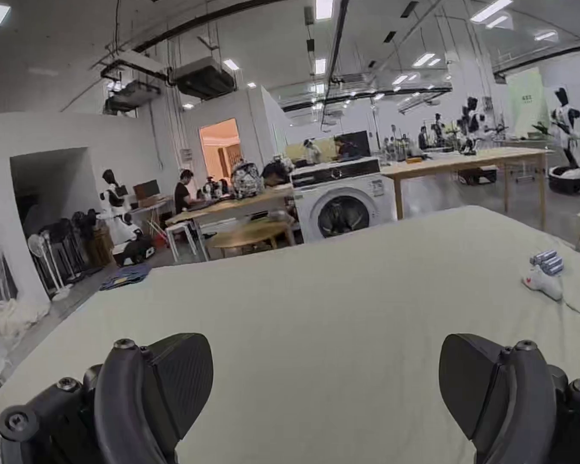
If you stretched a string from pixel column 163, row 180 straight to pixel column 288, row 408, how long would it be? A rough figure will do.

6.7m.

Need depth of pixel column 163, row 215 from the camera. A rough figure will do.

5.3m.

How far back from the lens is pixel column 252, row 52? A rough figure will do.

6.9m.

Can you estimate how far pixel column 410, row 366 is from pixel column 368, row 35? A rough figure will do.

9.6m.

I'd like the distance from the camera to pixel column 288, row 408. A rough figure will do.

0.4m.

